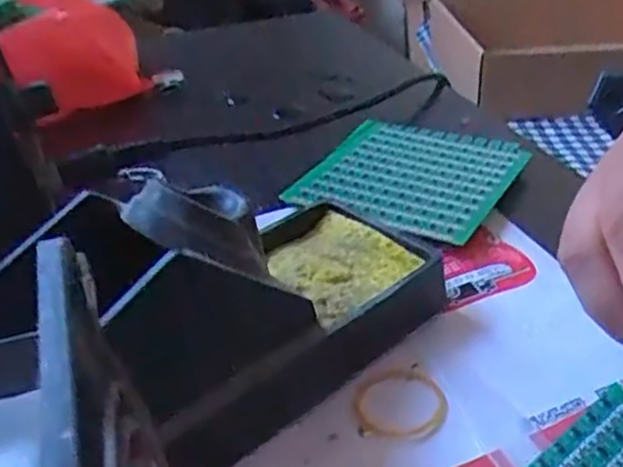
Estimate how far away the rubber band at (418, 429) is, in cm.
24.5
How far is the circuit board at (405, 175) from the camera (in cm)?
36.5
